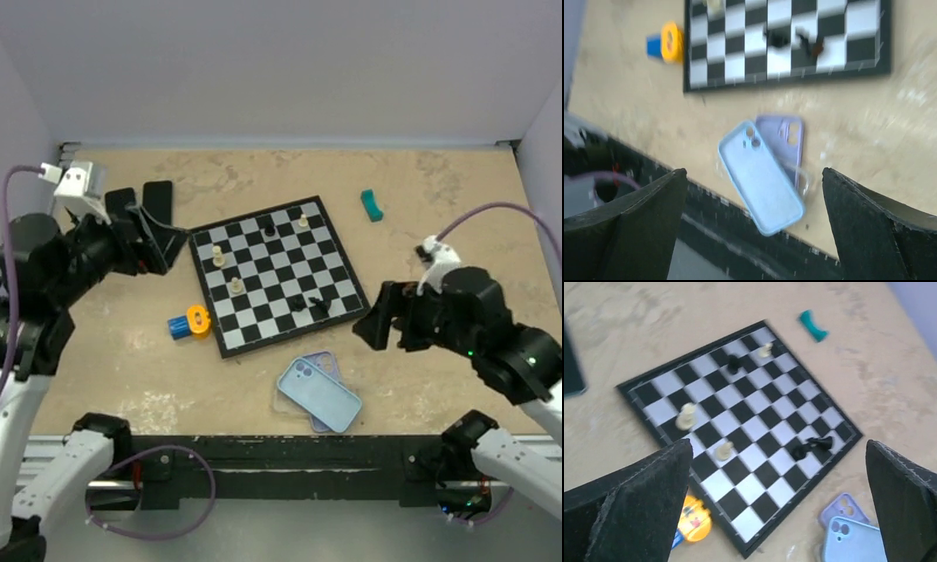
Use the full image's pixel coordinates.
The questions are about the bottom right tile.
For the fingers to line up with the light blue phone case at (853, 542), the hand should shift 0.104 meters to the right.
The estimated depth of the light blue phone case at (853, 542) from the camera is 0.489 meters.
